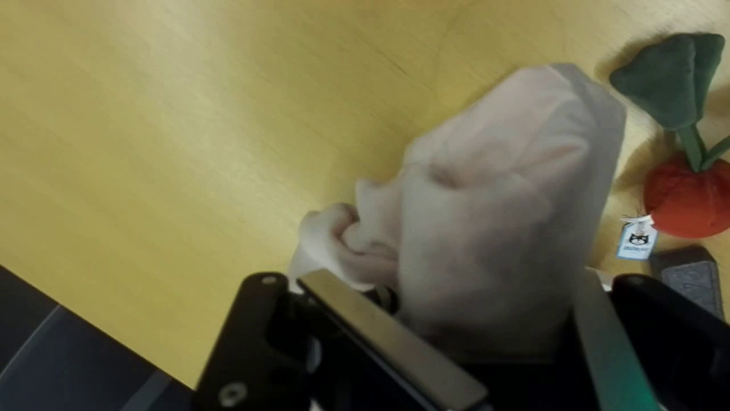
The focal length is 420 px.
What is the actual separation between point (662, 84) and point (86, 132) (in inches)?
27.29

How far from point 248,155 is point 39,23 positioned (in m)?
0.32

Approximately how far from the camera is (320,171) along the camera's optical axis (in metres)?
0.52

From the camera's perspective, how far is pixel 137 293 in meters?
0.72

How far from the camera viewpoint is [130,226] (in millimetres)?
653

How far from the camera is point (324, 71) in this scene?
0.46m

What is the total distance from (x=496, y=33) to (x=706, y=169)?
0.22 metres

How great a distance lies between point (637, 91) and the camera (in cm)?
37.0

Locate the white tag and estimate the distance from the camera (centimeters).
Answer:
[637,238], 45.4 centimeters

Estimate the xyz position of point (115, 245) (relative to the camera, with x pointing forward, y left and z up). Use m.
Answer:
(0.682, 0.409, -0.061)

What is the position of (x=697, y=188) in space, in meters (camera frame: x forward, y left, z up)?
(0.366, -0.289, 0.017)

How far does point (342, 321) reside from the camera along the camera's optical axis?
0.321ft

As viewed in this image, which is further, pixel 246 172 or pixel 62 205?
pixel 62 205

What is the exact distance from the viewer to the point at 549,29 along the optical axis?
39.2 centimetres

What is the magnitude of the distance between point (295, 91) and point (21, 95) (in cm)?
43.0

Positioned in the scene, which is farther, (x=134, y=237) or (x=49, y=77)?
(x=134, y=237)

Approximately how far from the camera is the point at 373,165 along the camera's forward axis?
19.61 inches
